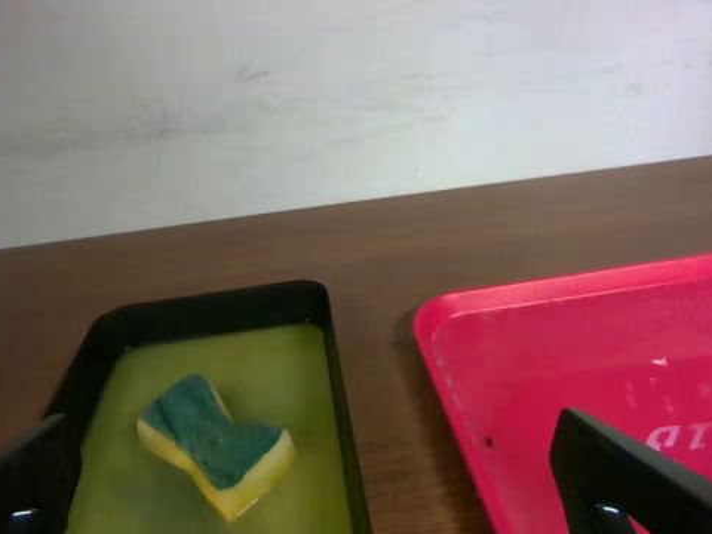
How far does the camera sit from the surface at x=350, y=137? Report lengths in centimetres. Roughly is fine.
58
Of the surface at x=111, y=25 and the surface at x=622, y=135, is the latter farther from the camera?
yes
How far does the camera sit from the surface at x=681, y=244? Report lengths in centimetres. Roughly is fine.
47
